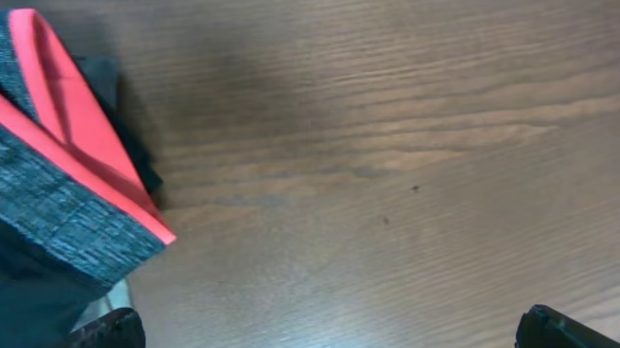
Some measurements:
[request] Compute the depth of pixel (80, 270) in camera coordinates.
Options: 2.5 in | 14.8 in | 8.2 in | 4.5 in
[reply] 8.2 in
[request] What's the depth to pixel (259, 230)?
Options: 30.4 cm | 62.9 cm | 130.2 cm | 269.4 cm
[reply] 30.4 cm
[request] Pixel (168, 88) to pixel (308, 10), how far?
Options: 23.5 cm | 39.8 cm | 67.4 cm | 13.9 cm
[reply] 13.9 cm
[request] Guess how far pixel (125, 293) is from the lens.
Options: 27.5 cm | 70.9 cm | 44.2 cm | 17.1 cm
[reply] 27.5 cm
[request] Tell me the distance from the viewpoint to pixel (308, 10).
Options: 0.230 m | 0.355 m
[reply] 0.355 m
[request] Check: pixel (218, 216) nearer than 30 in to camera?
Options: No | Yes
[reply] Yes
